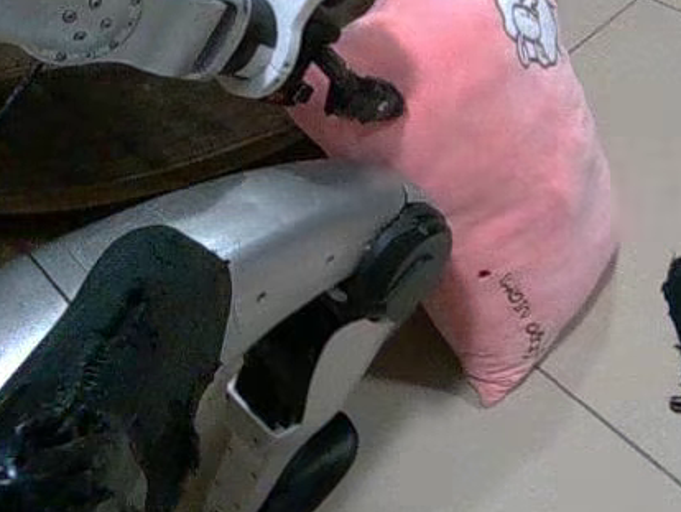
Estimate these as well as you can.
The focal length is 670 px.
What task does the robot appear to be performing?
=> Picking up or moving a pillow
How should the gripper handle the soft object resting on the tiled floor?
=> Grip it firmly by an edge
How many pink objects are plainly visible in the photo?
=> One
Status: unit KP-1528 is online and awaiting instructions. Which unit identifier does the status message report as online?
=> KP-1528
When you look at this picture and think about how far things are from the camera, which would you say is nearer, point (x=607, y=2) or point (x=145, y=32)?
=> point (x=145, y=32)
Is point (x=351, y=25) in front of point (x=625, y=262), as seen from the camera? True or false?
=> true
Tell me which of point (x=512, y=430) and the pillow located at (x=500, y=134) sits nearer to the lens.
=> the pillow located at (x=500, y=134)
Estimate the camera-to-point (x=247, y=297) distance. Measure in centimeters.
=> 33.4 centimeters
